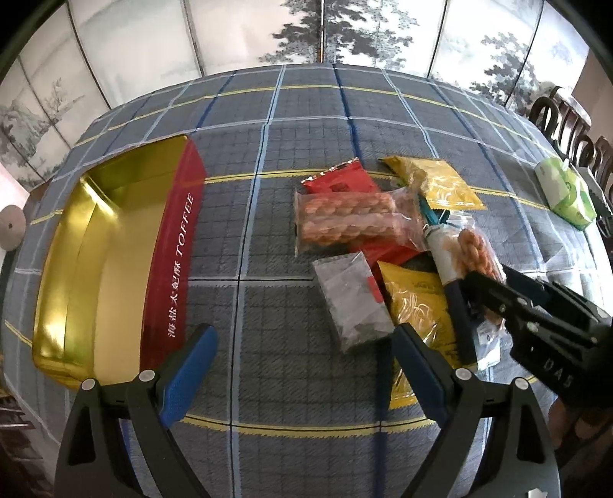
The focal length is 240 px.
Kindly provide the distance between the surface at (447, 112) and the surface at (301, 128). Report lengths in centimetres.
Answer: 27.2 cm
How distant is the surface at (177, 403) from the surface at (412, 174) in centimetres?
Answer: 22.3 cm
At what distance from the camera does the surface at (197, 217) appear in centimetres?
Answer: 20.1 cm
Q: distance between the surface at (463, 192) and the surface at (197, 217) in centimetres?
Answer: 24.5 cm
